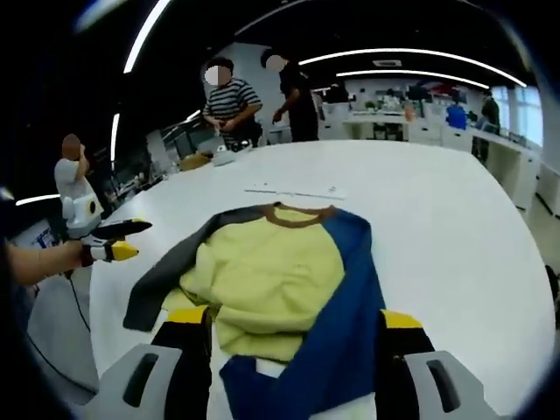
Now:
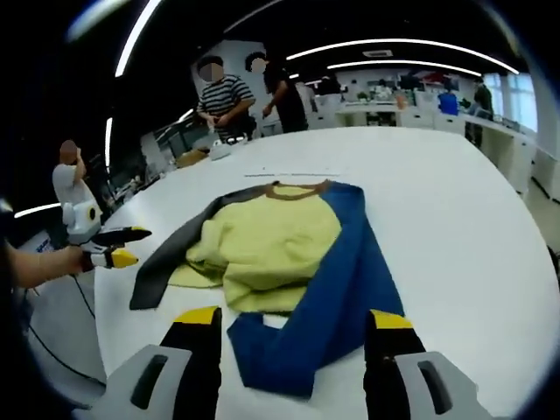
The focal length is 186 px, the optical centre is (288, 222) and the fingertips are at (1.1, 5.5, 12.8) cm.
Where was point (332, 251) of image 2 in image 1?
[332, 297]
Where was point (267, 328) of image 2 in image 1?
[261, 376]
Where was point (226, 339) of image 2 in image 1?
[219, 378]
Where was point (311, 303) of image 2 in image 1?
[310, 350]
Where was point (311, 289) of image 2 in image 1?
[310, 336]
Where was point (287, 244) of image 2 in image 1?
[284, 286]
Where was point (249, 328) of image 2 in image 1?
[242, 374]
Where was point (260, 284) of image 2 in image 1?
[254, 330]
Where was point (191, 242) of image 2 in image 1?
[185, 267]
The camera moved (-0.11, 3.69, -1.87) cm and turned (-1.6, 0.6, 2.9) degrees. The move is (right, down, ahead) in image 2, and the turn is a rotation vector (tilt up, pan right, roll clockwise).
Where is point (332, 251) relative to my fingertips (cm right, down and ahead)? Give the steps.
Same point in image 1: (332, 297)
Lens distortion: too large to triangulate
Estimated depth: about 18.0 cm
Right of the camera = (x - centre x) * depth / focal length = (332 - 288) * 18.0 / 186 = 4.3 cm
Down from the camera = (y - centre y) * depth / focal length = (251 - 222) * 18.0 / 186 = 2.8 cm
From the fingertips = (right, down, depth) - fingertips = (4.3, 2.8, 18.0) - (1.1, 5.5, 12.8) = (3.2, -2.7, 5.2) cm
Between the fingers? no
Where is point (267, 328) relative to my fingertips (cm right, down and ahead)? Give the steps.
Same point in image 1: (261, 376)
Lens distortion: too large to triangulate
Estimated depth: about 13.9 cm
Right of the camera: about -1.8 cm
Down from the camera: about 9.0 cm
From the fingertips = (right, down, depth) - fingertips = (-1.8, 9.0, 13.9) - (1.1, 5.5, 12.8) = (-2.9, 3.5, 1.1) cm
Between the fingers? no
